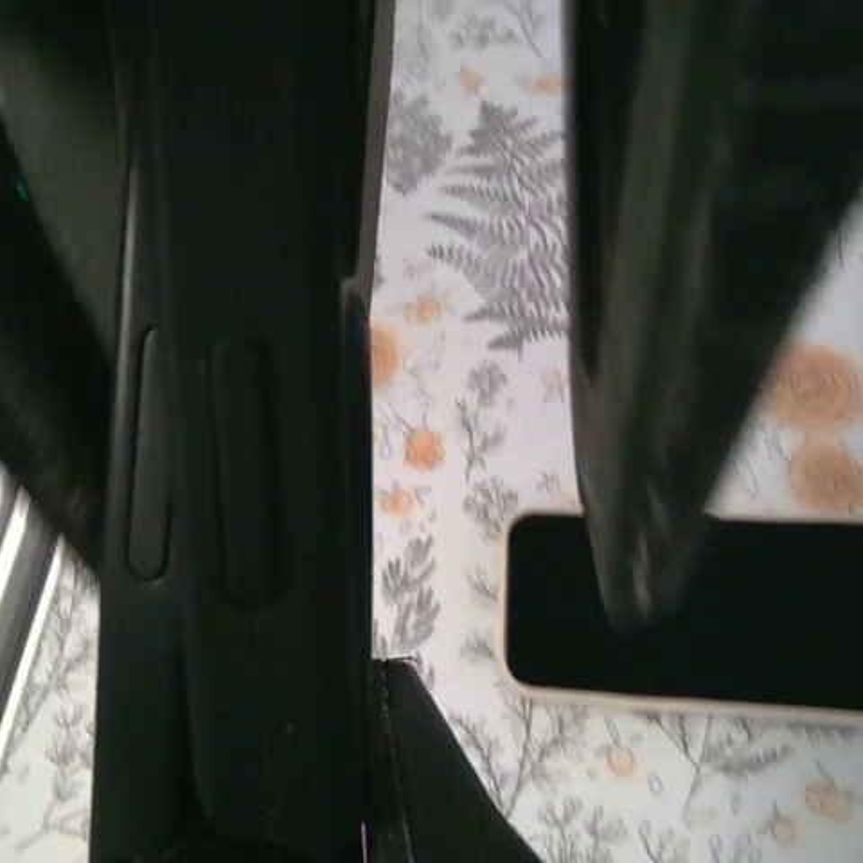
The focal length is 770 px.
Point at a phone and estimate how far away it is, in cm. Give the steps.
Position in the image: (720, 610)
Endpoints: (723, 713), (729, 521)
Size in pixels = √((729 - 723)² + (713 - 521)²) = 192 px
Physical size ≈ 7.2 cm
Depth = focal length × physical size / size in pixels = 770 × 7.2 / 192 = 28.9 cm
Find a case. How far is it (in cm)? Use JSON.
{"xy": [232, 448], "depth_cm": 5.0}
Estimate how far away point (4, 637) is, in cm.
35.3
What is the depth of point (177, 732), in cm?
5.4
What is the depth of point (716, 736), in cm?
27.8
